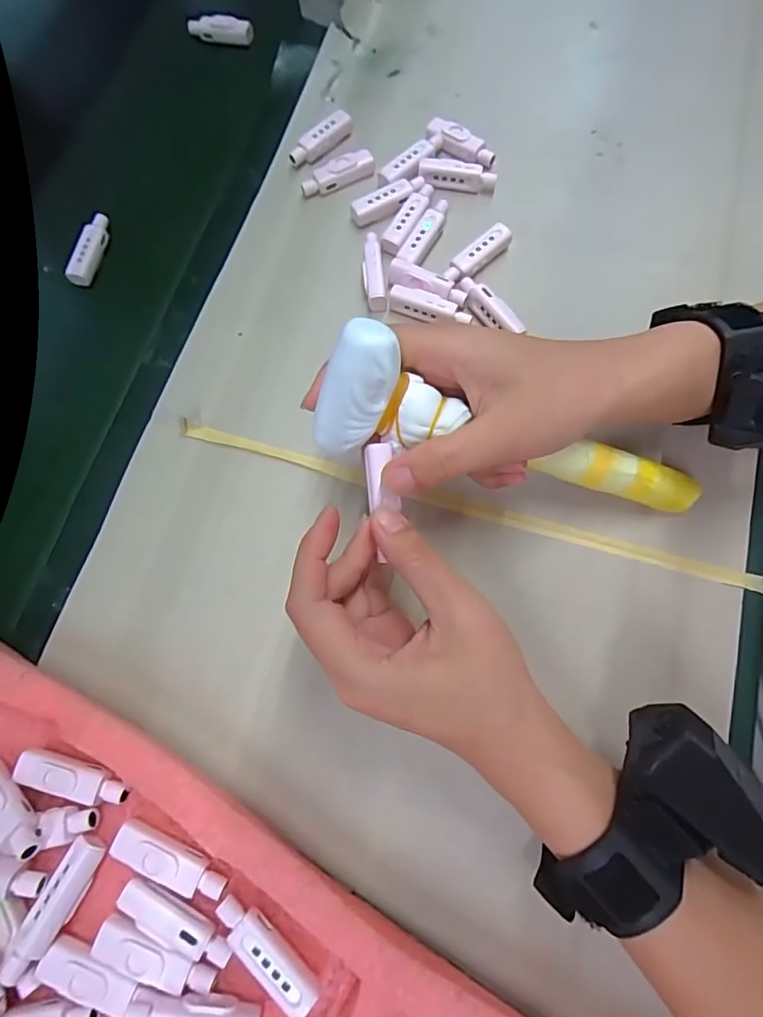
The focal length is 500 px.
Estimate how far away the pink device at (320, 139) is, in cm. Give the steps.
Edges: (290, 162), (350, 117)
True size ≈ 5.8 cm
Size in pixels = √((350 − 290)² + (162 − 117)²) = 75 px
Depth = focal length × true size / size in pixels = 500 × 5.8 / 75 = 38.7 cm
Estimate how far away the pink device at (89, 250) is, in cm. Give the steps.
Edges: (104, 214), (74, 285)
True size ≈ 5.8 cm
Size in pixels = √((104 − 74)² + (285 − 214)²) = 77 px
Depth = focal length × true size / size in pixels = 500 × 5.8 / 77 = 37.7 cm
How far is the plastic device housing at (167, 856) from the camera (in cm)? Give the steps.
Edges: (115, 835), (222, 891)
True size ≈ 5.7 cm
Size in pixels = √((222 − 115)² + (891 − 835)²) = 121 px
Depth = focal length × true size / size in pixels = 500 × 5.7 / 121 = 23.6 cm
